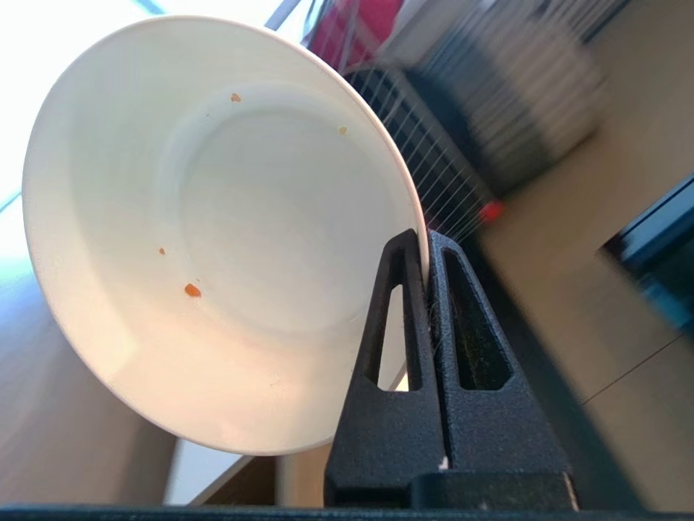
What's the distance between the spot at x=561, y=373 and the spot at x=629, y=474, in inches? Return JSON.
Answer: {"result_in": 8.1}
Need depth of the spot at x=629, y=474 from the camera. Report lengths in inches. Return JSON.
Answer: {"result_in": 25.5}
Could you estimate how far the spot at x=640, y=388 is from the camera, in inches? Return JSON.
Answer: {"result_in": 27.4}
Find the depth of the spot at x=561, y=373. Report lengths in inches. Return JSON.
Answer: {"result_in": 32.4}
